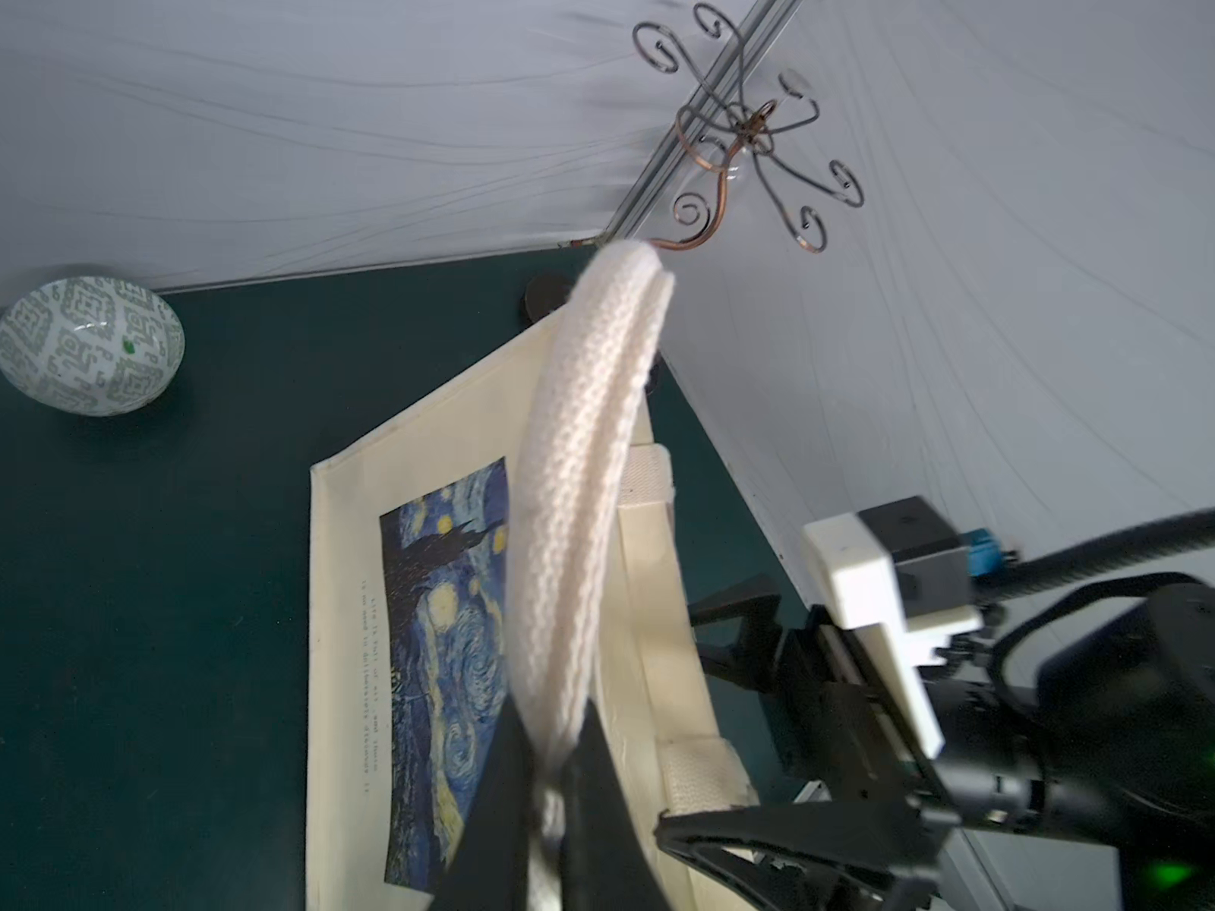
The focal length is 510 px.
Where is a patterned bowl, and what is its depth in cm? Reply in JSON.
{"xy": [88, 339], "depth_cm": 42.8}
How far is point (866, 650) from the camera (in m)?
0.224
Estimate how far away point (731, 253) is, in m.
0.715
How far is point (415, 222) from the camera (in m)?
0.622
